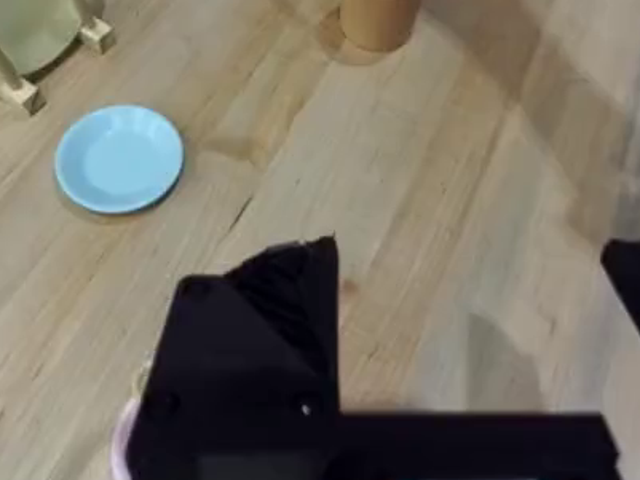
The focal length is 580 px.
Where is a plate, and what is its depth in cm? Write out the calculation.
Location: (118, 157)
Opposite edges: (55, 159), (182, 159)
Size in pixels = 182 - 55 = 127 px
Physical size ≈ 7.8 cm
Distance = focal length * physical size / size in pixels = 580 * 7.8 / 127 = 35.6 cm
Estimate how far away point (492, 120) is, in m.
0.424
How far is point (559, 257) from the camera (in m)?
0.383
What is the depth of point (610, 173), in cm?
41.5
